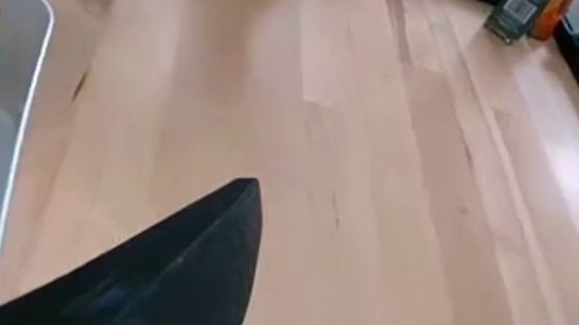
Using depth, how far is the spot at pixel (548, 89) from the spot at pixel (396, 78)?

approx. 20.2 cm

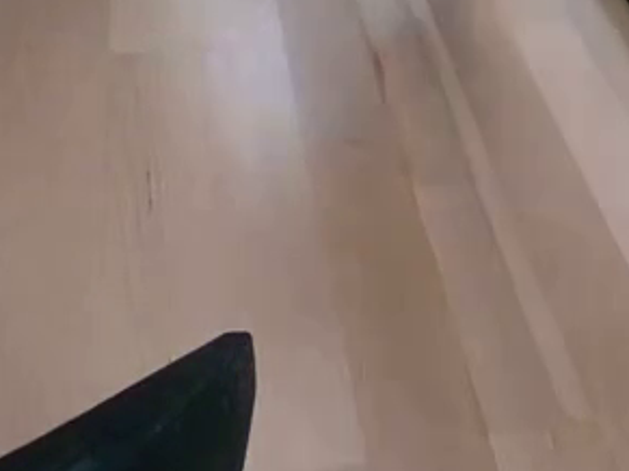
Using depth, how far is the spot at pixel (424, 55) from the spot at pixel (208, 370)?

approx. 34.7 cm

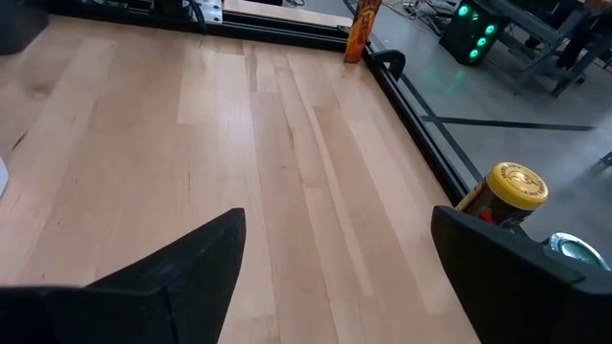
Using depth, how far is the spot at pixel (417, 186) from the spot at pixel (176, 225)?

approx. 29.1 cm

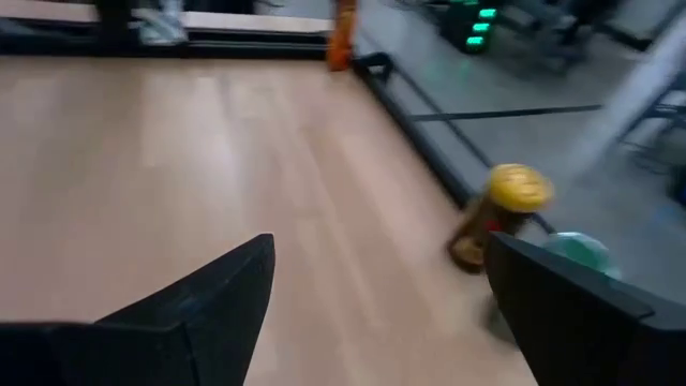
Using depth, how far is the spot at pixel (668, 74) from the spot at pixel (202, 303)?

approx. 490.3 cm

